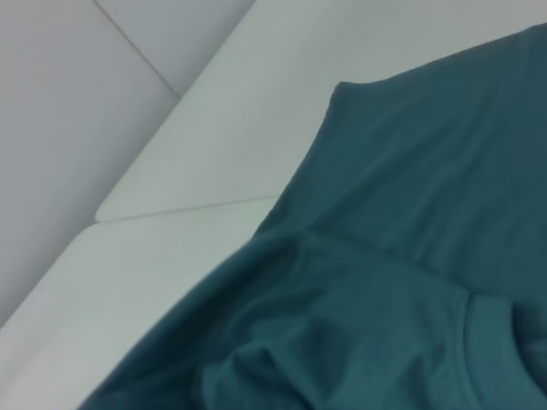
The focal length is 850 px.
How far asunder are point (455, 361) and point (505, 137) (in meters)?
0.170

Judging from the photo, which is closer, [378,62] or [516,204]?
[516,204]

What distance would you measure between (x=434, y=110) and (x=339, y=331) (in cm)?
19.5

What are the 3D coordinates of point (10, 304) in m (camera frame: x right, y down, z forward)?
(-0.286, 0.108, 0.919)

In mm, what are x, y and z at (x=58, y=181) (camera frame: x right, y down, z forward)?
(-241, -26, 953)

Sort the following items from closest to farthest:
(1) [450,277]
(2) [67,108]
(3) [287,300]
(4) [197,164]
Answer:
(1) [450,277] < (3) [287,300] < (4) [197,164] < (2) [67,108]

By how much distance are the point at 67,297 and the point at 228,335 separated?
1.082 ft

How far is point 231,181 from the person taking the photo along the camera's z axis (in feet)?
2.524

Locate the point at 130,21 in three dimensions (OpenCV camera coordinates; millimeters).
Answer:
(-169, -216, 1013)

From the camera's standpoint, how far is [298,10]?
988 mm

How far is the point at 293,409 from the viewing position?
1.562 ft

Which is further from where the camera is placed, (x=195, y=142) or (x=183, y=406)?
(x=195, y=142)

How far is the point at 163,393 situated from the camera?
20.26 inches

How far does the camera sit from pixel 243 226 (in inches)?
27.08

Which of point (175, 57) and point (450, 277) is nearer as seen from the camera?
point (450, 277)

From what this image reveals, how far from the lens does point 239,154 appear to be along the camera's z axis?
0.800 meters

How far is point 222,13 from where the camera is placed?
109.3cm

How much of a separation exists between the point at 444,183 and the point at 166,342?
202 mm

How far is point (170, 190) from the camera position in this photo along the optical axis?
2.799ft

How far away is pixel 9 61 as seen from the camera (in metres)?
0.920

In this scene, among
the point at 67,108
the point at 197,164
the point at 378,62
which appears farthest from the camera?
the point at 67,108

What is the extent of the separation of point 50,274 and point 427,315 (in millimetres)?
545

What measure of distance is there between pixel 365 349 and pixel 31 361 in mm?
406
